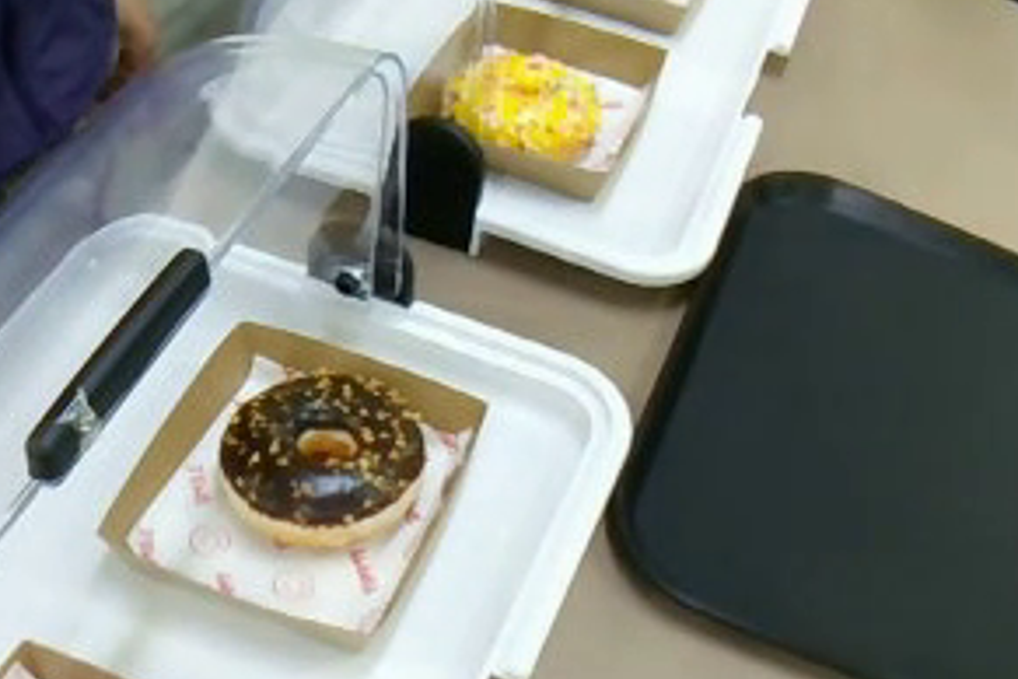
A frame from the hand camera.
**Can you estimate how wide the chocolate donut seen at (323,453) actually is? I need it in centimeters.**
9.2

**Guess how far the chocolate donut seen at (323,453) is from the lens. I need it in centimeters.**
57.4

**Could you estimate how far the black tray seen at (876,477) is from the camera? I need it in centimeters.**
61.4

